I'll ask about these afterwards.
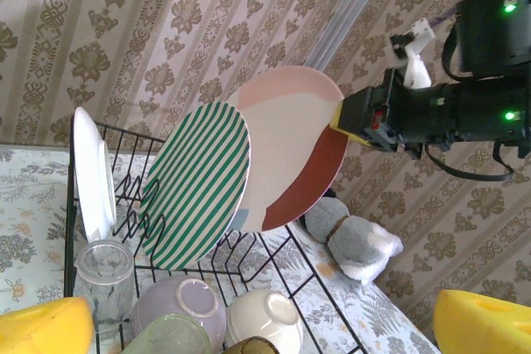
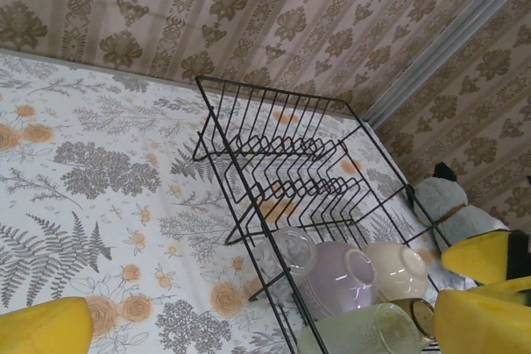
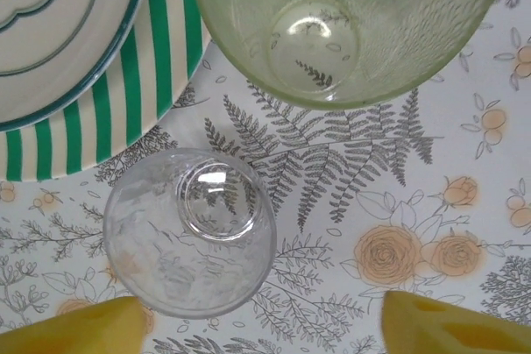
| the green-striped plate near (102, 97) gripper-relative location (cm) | left 9, up 3, forward 13 |
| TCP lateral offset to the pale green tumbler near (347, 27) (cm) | right 5 |
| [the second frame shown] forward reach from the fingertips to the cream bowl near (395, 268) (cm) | 30 |
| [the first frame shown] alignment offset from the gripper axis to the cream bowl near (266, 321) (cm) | right 1, down 26 |
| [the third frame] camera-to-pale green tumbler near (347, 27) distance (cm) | 19 |
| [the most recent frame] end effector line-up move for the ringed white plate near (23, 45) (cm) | left 13, up 6 |
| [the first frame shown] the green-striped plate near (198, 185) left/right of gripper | left |
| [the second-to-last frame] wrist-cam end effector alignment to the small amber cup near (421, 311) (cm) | right 20, down 25 |
